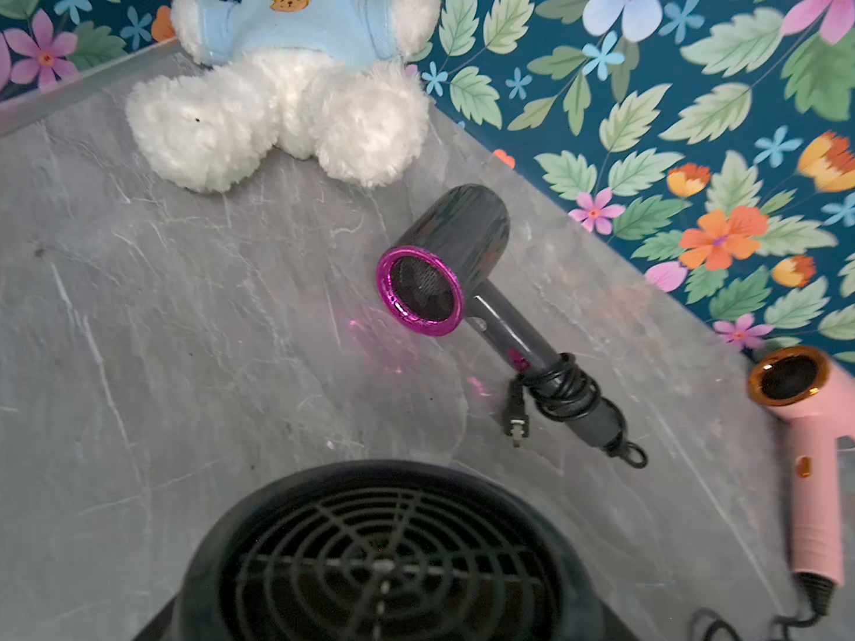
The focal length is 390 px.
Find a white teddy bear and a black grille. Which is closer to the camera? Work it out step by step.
White teddy bear: at (307, 86), depth ≈ 27.0 cm
Black grille: at (420, 286), depth ≈ 31.2 cm
Comparison: 27.0 < 31.2
Closer: white teddy bear
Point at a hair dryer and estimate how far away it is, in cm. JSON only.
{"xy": [436, 240], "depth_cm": 28.0}
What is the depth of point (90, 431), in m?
0.219
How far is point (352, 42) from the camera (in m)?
0.300
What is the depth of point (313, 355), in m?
0.286
